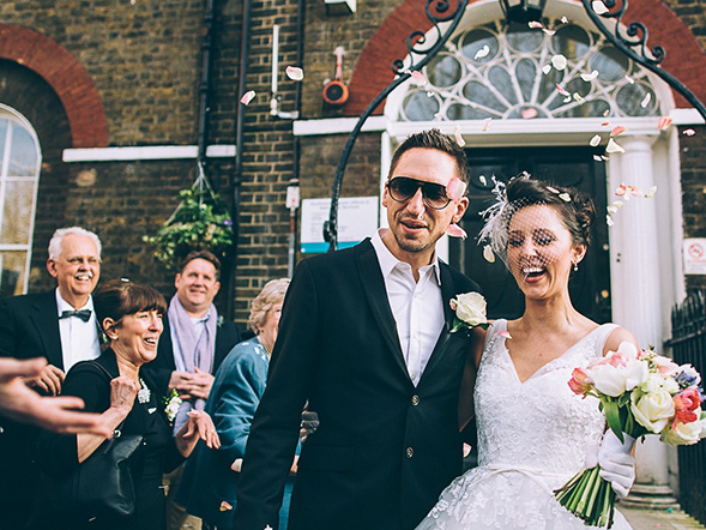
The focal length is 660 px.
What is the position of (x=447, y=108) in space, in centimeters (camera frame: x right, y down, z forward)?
(87, -143, 601)

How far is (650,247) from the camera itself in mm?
5535

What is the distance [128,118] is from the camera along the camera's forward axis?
22.1 ft

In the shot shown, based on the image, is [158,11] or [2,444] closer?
[2,444]

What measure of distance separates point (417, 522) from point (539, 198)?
3.99 feet

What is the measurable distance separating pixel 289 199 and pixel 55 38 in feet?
10.6

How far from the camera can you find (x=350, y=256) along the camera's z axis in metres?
2.26

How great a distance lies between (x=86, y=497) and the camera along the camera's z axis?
8.29ft

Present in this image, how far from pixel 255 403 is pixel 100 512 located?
984mm

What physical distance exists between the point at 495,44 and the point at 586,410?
4.65 metres

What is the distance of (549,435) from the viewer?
87.3 inches

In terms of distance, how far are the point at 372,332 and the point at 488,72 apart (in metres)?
4.56

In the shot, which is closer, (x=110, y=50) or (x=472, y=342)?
(x=472, y=342)

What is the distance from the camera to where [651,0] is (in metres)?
5.52

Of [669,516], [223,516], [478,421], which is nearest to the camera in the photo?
[478,421]

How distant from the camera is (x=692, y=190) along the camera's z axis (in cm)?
529

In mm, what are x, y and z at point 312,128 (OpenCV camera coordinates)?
(-360, -1230, 6021)

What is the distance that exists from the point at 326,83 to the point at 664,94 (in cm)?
300

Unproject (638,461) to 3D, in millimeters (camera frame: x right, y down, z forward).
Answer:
(2325, 1597, 5262)

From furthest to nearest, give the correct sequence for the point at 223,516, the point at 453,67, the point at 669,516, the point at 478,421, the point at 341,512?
the point at 453,67, the point at 669,516, the point at 223,516, the point at 478,421, the point at 341,512

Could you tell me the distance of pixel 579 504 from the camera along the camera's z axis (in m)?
1.95

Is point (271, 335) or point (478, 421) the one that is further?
point (271, 335)

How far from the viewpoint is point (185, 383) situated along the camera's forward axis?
3.50m
